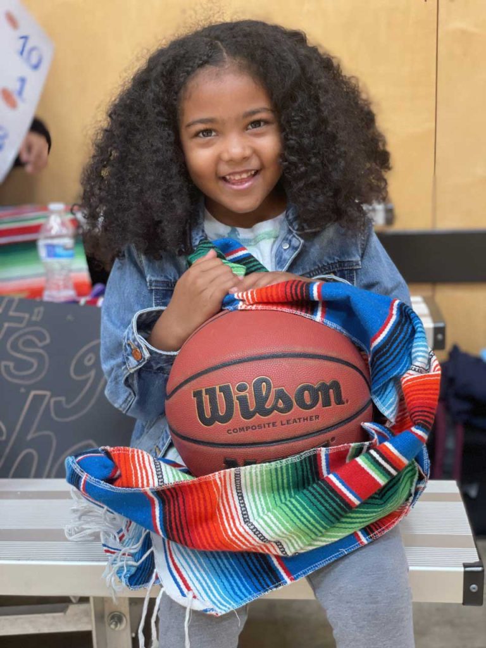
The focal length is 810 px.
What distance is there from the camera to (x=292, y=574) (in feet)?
4.33

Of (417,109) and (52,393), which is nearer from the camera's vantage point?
(52,393)

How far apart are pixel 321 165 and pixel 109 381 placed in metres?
0.61

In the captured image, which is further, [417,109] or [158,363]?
[417,109]

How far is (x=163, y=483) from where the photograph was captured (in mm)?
1390

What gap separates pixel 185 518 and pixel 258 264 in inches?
20.2

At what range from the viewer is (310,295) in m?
1.40

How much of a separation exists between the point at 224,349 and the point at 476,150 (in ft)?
6.05

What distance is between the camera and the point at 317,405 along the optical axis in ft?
4.25

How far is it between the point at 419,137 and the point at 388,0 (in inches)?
18.5

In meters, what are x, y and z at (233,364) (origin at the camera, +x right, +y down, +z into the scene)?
(-0.02, 0.07, 1.31)

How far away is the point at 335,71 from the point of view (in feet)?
5.76

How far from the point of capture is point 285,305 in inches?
55.7

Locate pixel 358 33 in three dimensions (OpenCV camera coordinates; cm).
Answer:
(40, -99, 277)

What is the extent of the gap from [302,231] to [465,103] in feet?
4.73

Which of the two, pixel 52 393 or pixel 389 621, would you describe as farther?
pixel 52 393

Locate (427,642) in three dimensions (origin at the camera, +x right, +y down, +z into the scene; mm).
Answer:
(466, 806, 2041)

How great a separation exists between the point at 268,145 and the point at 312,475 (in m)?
0.65

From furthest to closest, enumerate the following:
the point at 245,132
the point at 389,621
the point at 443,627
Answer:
the point at 443,627 > the point at 245,132 > the point at 389,621

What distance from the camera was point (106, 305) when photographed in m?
1.70

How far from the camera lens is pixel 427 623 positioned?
2.13 meters

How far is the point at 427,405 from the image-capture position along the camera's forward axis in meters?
1.34

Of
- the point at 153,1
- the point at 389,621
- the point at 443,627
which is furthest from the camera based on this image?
the point at 153,1
